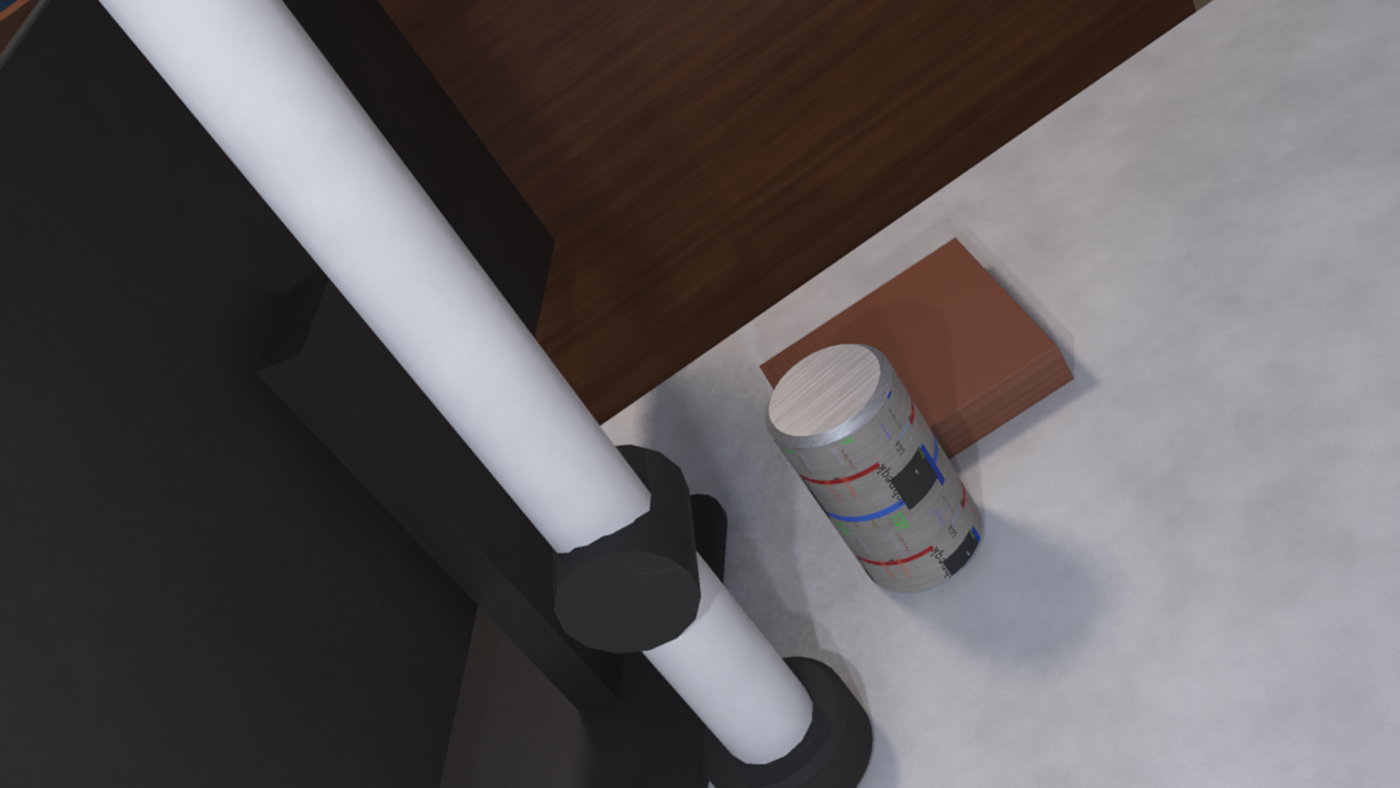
Which sits in front relative to the camera, point (x=85, y=671) or the can at pixel (x=875, y=467)? Format: JSON

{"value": "point (x=85, y=671)"}

Which sits in front relative to the camera, point (x=45, y=399) or point (x=1225, y=228)? Format: JSON

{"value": "point (x=45, y=399)"}

Which sits in front relative to the camera, point (x=474, y=298) or point (x=993, y=123)? Format: JSON

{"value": "point (x=474, y=298)"}

Which sits in front relative to the camera, point (x=646, y=113) or point (x=672, y=443)? Format: JSON

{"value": "point (x=672, y=443)"}

Estimate the true distance between the can at pixel (x=875, y=467) and point (x=474, y=298). [centimetres] Format: JSON

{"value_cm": 24.7}

How far do you reckon point (x=45, y=399) is from point (x=993, y=123), in centimetres? Format: JSON

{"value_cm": 85.2}

